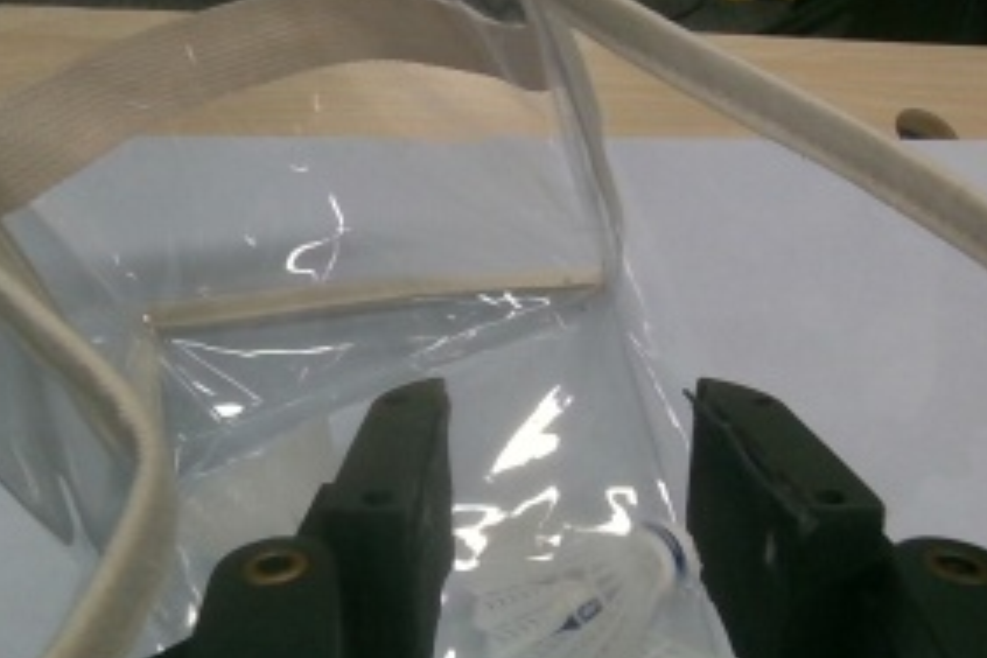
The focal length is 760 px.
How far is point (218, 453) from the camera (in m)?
0.282
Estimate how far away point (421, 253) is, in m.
0.336
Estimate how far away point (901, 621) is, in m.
0.066
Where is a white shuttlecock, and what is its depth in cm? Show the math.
Position in the image: (565, 603)
Edges: (491, 657), (660, 599)
Span in the image = sqrt((660 - 491)**2 + (657 - 599)**2) = 179 px
Physical span ~ 7.0 cm
Depth = focal length * physical span / span in the image = 760 * 7.0 / 179 = 29.7 cm
